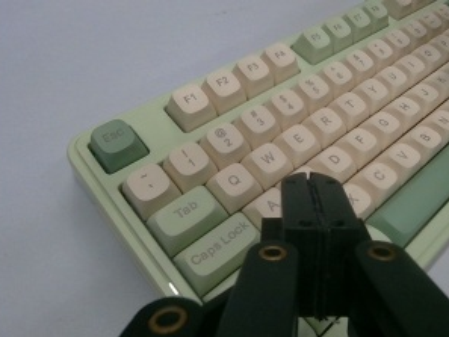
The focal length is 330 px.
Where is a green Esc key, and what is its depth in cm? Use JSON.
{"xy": [117, 145], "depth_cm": 13.5}
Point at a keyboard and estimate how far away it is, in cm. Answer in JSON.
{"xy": [396, 109], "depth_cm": 17.2}
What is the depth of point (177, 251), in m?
0.12
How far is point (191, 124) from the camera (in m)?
0.15
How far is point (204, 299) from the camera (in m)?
0.12
